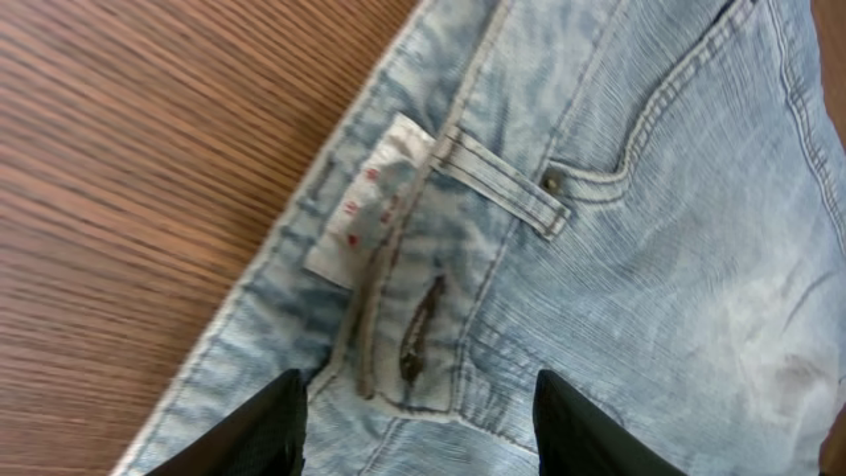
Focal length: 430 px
Give the sideways, vertical and forward/back distances from the fingertips to the white label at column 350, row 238.
Answer: left 0.8 inches; up 0.6 inches; forward 1.8 inches
Looking at this frame, how far are the fingertips from the denim shorts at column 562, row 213?
Answer: 3.7 inches
